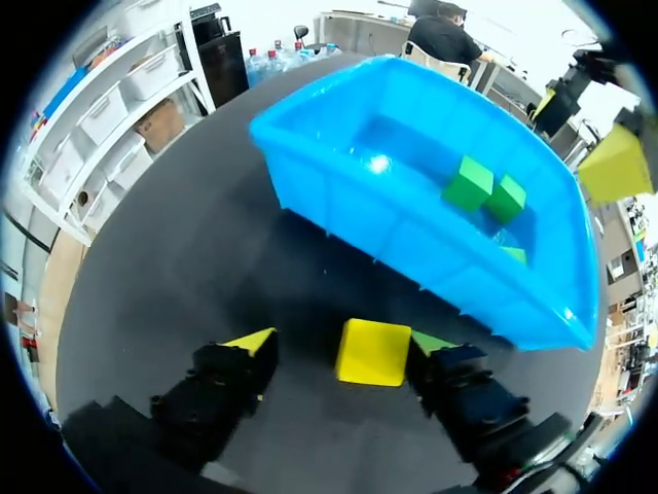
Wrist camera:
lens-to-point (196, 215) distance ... 0.143 m
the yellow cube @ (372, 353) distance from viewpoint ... 0.090 m
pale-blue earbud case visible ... no
